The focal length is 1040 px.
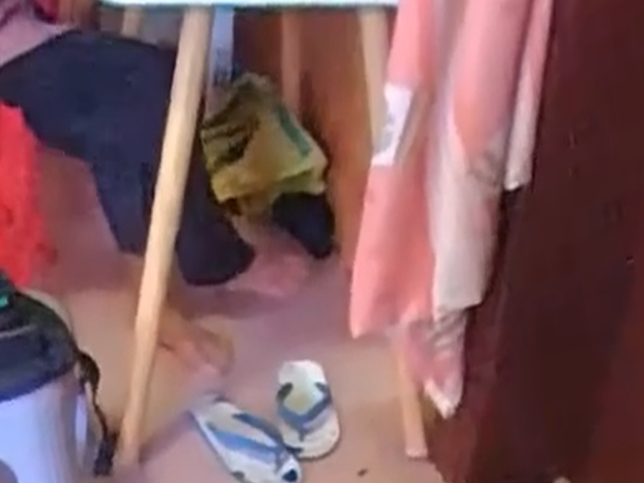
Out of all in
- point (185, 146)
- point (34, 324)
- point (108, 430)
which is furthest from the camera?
point (185, 146)

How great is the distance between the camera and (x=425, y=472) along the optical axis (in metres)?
1.625

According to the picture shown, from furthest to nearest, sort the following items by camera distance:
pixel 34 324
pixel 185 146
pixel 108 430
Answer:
pixel 185 146 → pixel 108 430 → pixel 34 324

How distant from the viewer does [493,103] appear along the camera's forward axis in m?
1.263

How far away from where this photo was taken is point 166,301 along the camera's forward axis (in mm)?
1825

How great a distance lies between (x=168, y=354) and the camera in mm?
1719

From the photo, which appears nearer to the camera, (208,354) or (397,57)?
(397,57)

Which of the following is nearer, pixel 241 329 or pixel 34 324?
pixel 34 324

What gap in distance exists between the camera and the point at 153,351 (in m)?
1.699

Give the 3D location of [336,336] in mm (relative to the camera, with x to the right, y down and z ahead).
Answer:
(24, 162, 1784)

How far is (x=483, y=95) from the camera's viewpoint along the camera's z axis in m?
1.249

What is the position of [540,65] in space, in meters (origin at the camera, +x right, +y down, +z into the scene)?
(0.248, -0.201, 1.225)

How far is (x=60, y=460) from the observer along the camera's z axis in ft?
4.078

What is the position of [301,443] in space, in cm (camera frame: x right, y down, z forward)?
(-3.2, 31.8, 163.2)

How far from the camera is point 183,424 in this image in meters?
1.626

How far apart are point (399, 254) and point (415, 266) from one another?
0.092 feet

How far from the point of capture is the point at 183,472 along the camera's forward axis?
1.588m

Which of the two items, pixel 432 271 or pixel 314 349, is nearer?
pixel 432 271

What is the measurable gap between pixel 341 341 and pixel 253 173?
0.634 meters

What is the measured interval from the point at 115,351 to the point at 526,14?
0.902 meters

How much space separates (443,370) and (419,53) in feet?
1.500

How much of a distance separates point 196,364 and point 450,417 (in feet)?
1.517

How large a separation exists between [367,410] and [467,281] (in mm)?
463
